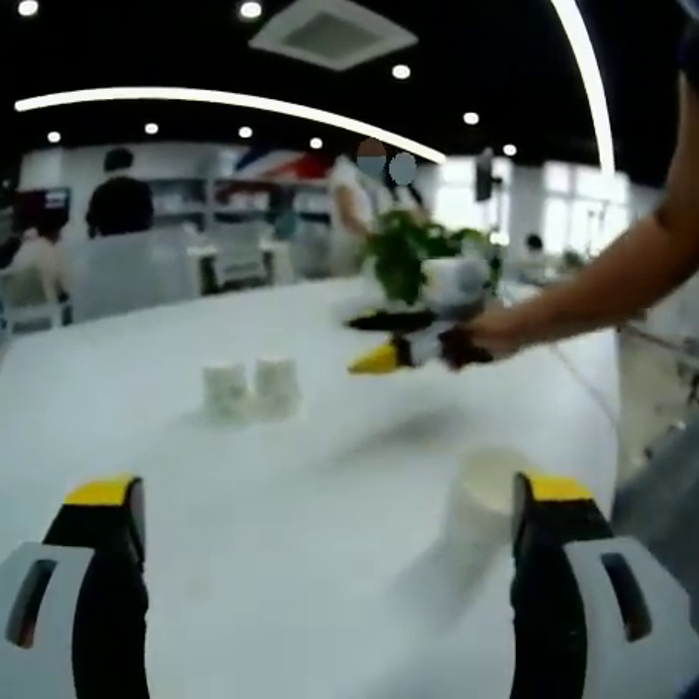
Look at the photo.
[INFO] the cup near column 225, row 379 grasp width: 59 millimetres
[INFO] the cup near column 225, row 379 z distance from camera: 397 millimetres
